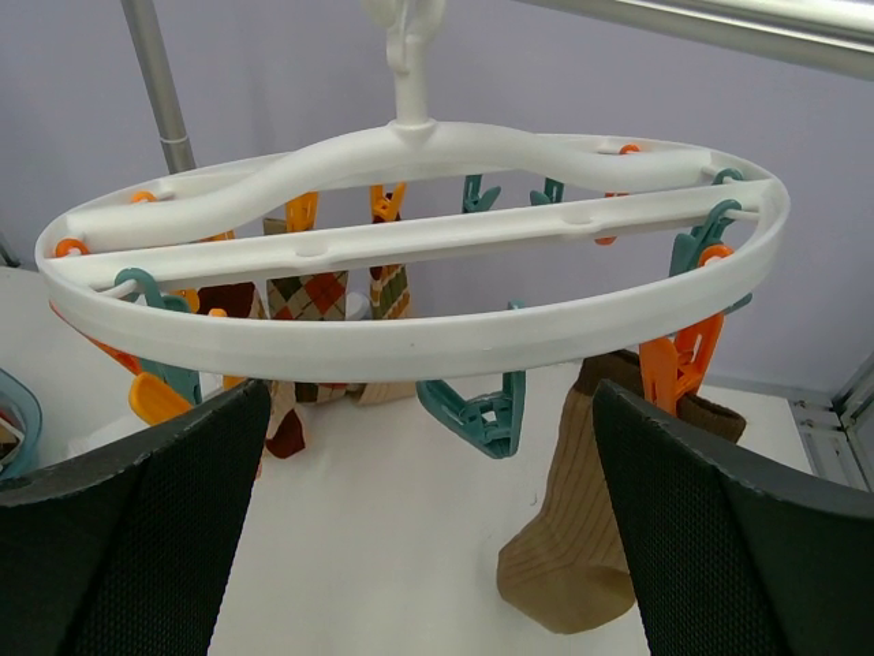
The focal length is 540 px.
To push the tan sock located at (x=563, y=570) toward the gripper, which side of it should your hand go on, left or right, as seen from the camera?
Right
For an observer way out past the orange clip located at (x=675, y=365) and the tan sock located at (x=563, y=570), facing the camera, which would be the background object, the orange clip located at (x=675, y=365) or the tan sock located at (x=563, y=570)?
The orange clip
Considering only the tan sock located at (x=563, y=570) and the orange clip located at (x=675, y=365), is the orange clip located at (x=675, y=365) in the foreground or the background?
The foreground
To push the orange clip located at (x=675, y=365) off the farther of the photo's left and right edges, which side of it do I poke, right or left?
Right
